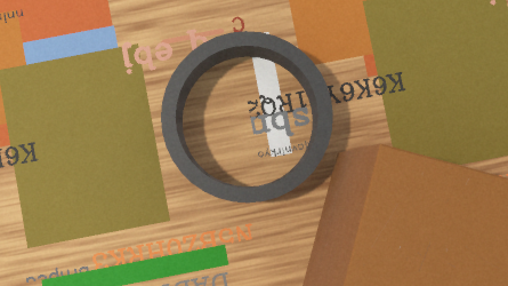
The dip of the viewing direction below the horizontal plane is 86°.
